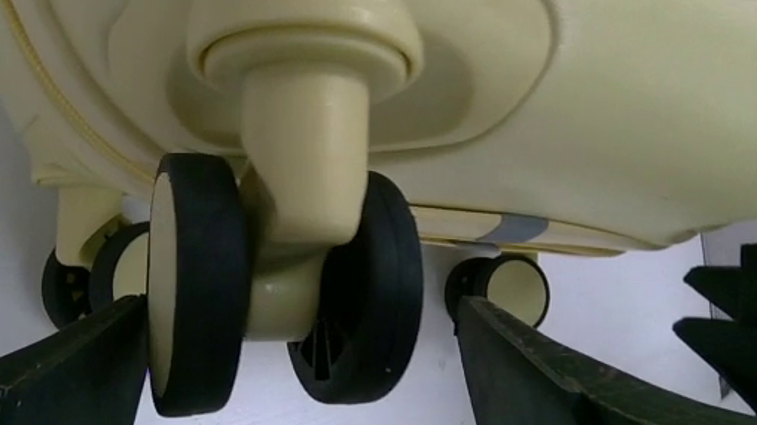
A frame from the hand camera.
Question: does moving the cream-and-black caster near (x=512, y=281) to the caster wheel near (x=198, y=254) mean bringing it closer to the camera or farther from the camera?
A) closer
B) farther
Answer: A

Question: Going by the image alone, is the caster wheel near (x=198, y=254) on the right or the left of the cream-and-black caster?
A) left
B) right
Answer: A

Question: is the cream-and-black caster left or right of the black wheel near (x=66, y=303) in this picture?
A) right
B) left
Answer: A

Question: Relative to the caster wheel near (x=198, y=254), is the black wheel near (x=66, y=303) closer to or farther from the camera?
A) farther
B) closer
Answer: A

